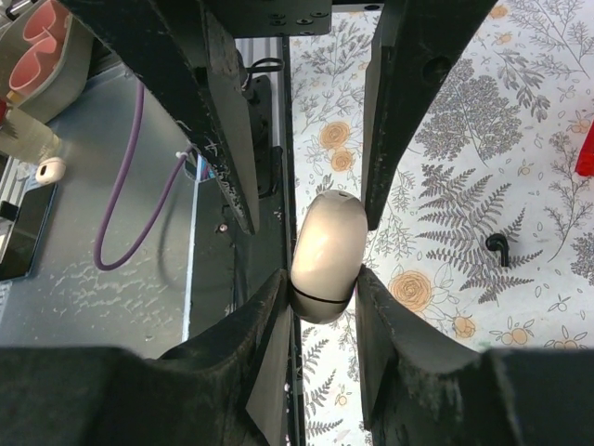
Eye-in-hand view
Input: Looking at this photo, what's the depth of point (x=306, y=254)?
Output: 5.1 in.
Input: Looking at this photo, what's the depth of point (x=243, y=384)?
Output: 2.4 in.
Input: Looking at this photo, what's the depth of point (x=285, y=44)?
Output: 23.6 in.
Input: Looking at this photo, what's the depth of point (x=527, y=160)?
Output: 14.6 in.
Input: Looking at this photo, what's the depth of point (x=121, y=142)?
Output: 26.5 in.
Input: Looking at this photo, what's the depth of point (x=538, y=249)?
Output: 13.2 in.
